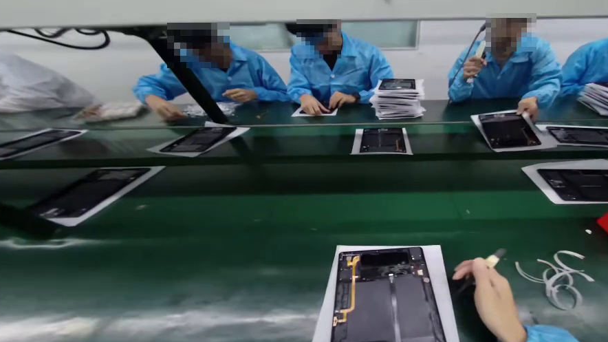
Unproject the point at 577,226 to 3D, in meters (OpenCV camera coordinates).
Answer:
(0.543, 0.147, 0.262)

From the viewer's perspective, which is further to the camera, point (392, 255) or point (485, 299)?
point (392, 255)

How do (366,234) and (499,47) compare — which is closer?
(366,234)

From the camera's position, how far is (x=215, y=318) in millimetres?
374

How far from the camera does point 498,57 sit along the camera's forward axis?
2.505 ft

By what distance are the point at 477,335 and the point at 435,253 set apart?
15.7cm

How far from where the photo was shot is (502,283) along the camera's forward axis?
7.44 inches

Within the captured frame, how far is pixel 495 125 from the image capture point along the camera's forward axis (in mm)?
621

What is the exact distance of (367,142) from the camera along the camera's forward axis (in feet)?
2.44

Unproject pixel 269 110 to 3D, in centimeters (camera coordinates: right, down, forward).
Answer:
(-15.2, -41.7, 134.2)

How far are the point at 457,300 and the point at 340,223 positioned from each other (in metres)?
0.28

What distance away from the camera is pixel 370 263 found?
0.35m

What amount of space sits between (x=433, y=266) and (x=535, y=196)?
36.9 centimetres

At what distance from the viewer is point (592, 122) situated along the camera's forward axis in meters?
0.62

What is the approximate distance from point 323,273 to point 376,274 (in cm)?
9.4

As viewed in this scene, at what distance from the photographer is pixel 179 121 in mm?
1350

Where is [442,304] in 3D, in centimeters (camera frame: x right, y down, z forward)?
(19.5, 26.9, 25.1)

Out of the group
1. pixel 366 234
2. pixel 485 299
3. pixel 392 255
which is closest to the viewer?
pixel 485 299

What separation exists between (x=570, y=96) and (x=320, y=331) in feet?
5.45

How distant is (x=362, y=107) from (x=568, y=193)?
3.264 ft

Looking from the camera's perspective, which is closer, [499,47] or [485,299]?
[485,299]

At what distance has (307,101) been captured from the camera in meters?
1.06

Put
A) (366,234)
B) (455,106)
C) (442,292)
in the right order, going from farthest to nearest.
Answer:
(455,106) > (366,234) > (442,292)
